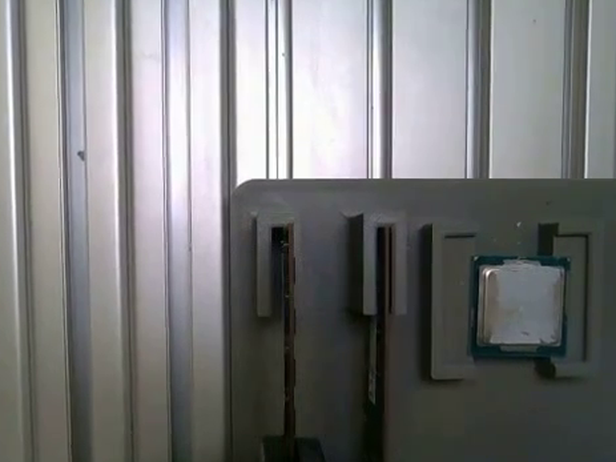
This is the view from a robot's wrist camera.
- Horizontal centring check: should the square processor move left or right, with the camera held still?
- left
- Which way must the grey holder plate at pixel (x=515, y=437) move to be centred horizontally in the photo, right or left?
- left
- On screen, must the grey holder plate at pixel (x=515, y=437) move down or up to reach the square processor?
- up
